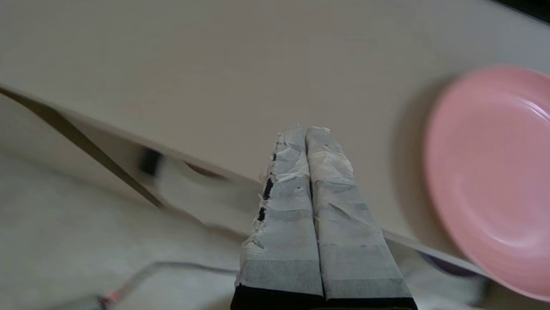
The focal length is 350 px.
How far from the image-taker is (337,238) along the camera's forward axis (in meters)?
0.089

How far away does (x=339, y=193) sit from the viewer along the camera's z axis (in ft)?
0.335

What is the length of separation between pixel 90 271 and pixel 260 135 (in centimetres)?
101.8

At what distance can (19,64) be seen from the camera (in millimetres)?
273

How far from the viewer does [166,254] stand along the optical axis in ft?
3.611

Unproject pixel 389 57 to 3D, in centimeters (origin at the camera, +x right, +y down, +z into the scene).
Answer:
(10.9, -9.3, 33.2)

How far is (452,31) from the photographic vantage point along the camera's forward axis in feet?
1.162

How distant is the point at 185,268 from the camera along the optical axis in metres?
1.098

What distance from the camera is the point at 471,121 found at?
1.077ft

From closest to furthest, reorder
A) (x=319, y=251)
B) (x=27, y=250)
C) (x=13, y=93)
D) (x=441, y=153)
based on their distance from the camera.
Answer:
(x=319, y=251) < (x=13, y=93) < (x=441, y=153) < (x=27, y=250)

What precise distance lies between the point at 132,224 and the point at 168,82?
948 mm

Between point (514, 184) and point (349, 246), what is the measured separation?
1.008 ft

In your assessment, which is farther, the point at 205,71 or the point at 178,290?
the point at 178,290

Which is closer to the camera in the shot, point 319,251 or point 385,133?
point 319,251

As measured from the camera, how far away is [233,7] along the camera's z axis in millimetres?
318

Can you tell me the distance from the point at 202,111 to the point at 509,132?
11.43 inches

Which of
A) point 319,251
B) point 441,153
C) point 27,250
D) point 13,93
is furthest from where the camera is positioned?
point 27,250

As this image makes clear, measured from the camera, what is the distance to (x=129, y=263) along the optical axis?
107.8 centimetres

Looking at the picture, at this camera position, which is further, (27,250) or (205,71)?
(27,250)

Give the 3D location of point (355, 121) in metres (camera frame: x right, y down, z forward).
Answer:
(0.071, -0.029, 0.307)

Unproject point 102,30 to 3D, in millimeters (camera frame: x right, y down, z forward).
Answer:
(-144, -104, 291)

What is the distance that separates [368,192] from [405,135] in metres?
0.066

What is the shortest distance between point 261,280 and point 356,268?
0.074 feet
